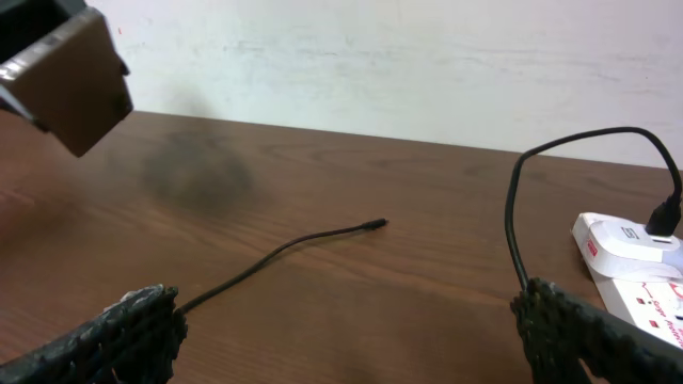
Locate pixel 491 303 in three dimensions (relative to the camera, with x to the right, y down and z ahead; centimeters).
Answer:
(13.2, 9.8, 29.7)

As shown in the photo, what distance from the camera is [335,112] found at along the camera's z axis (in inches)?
24.33

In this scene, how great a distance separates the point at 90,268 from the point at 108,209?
4.65 inches

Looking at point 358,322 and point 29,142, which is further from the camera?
point 29,142

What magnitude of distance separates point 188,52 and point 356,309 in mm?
589

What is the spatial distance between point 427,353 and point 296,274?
0.14 metres

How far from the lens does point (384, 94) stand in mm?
574

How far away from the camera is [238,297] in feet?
1.03

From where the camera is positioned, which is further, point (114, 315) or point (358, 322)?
point (358, 322)

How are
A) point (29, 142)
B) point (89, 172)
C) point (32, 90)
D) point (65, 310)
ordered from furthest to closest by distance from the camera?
point (29, 142), point (89, 172), point (65, 310), point (32, 90)

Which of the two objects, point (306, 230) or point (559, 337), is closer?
point (559, 337)

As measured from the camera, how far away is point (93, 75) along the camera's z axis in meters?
0.28

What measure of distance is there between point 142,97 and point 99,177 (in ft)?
0.94

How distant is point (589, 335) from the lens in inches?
2.75

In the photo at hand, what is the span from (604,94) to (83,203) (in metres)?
0.73

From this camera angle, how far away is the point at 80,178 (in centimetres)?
52.5

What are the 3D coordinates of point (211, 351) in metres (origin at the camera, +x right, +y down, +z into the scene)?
(-0.098, 0.126, 0.268)

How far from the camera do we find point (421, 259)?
0.35 m

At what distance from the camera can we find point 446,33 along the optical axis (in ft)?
1.64

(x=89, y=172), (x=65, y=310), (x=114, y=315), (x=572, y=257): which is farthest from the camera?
(x=89, y=172)

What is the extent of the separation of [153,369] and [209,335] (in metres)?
0.22

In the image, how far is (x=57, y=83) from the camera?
25.1 cm

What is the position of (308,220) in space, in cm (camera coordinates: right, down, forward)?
(-3.5, 3.6, 41.2)
